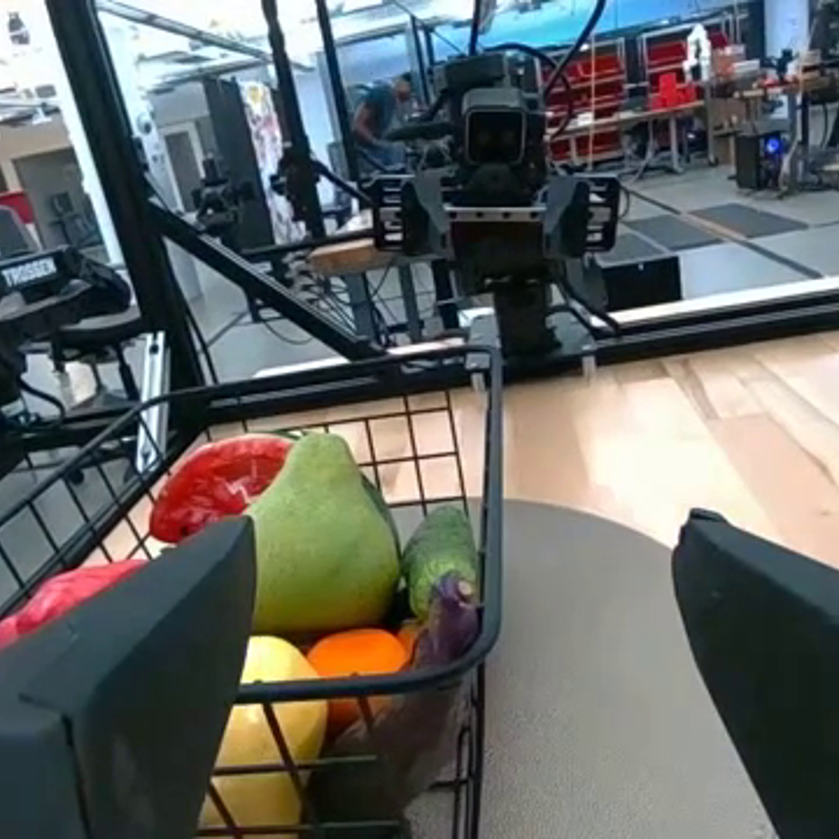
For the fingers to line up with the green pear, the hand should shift 5.1 cm to the left.
